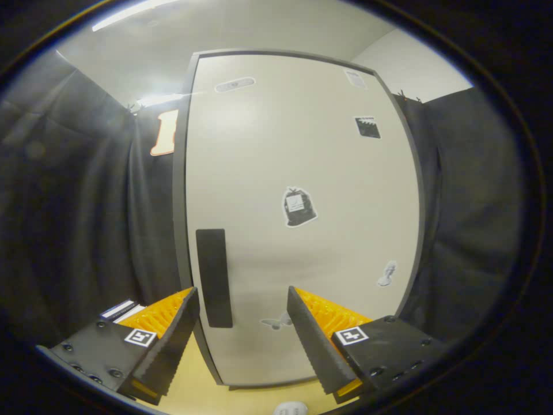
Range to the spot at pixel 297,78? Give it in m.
0.221 m
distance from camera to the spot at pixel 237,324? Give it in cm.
19.2 cm
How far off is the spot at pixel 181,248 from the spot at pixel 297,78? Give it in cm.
31.5 cm
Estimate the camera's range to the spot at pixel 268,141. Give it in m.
0.211 m
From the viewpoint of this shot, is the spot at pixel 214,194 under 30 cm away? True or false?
True
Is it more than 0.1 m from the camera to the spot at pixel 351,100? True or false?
True
